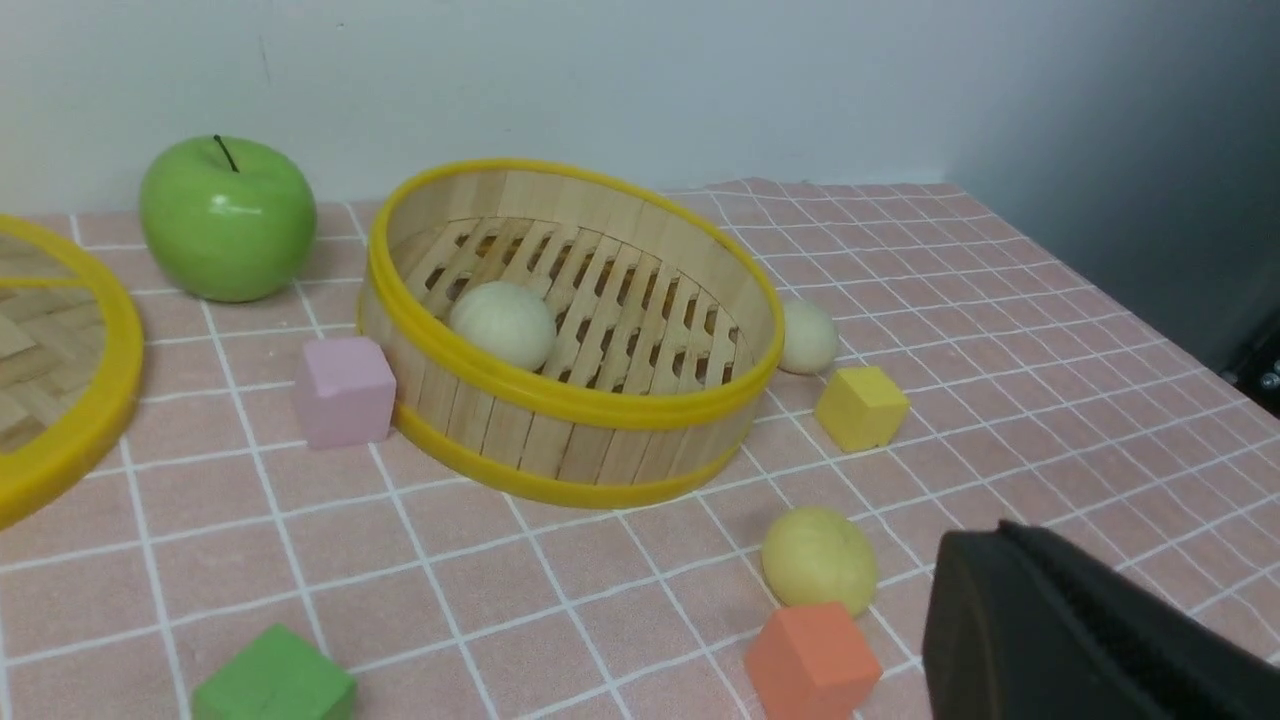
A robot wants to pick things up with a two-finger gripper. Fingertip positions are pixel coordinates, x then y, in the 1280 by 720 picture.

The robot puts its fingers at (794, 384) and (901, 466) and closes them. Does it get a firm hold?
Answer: Yes

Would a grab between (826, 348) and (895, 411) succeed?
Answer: No

